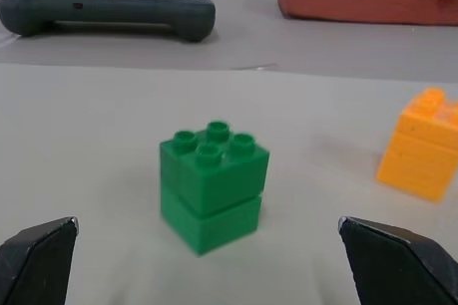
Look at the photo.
From where this photo was taken, how far away is the green cube located at x=215, y=167?
Answer: 14.4 centimetres
Does a 2.8 centimetres opening suffice to grasp the green cube located at x=215, y=167 across its width?
Answer: No
